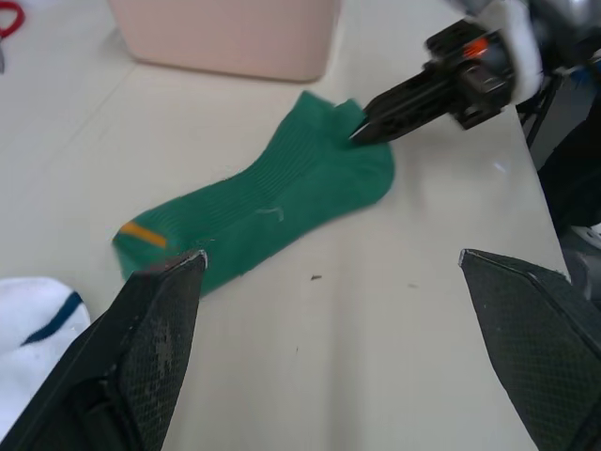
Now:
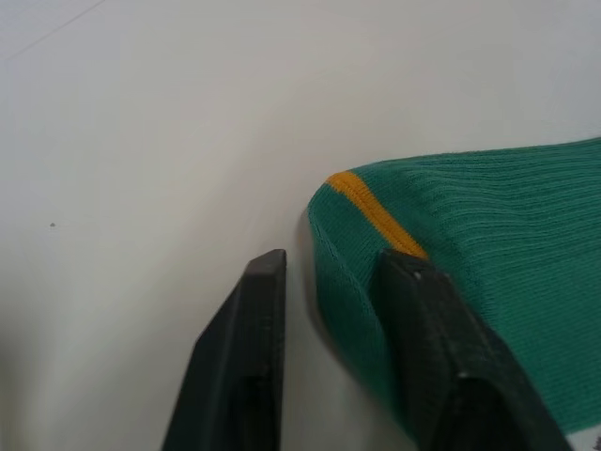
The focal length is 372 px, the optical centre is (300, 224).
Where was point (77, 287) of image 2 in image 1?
[97, 291]
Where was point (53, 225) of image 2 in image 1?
[75, 271]
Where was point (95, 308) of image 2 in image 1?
[109, 297]
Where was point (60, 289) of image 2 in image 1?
[90, 295]
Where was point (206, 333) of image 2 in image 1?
on the gripper
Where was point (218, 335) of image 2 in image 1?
on the gripper
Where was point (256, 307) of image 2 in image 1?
on the gripper
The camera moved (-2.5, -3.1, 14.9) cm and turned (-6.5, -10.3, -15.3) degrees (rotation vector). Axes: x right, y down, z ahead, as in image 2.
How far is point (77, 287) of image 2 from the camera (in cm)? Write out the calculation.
Same point in image 1: (97, 291)
Lens distortion: small
Without the rotation = (97, 291) rotated by (6.5, 10.3, 15.3) degrees = (173, 202)
Parallax in x = 173 − 77 = 96 px
Pixels from centre = 173 − 300 = -127 px
Depth = (focal length × move right − pixels from centre × move ahead) ÷ parallax = (372 × (-2.5) − (-127) × 14.9) ÷ 96 = (-930 − (-1892.3)) ÷ 96 = 962.3 ÷ 96 = 10.0 cm
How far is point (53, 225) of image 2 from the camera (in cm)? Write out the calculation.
Same point in image 1: (75, 271)
Lens distortion: small
Without the rotation = (75, 271) rotated by (6.5, 10.3, 15.3) degrees = (159, 179)
Parallax in x = 159 − 53 = 106 px
Pixels from centre = 159 − 300 = -141 px
Depth = (focal length × move right − pixels from centre × move ahead) ÷ parallax = (372 × (-2.5) − (-141) × 14.9) ÷ 106 = (-930 − (-2100.9)) ÷ 106 = 1170.9 ÷ 106 = 11.0 cm
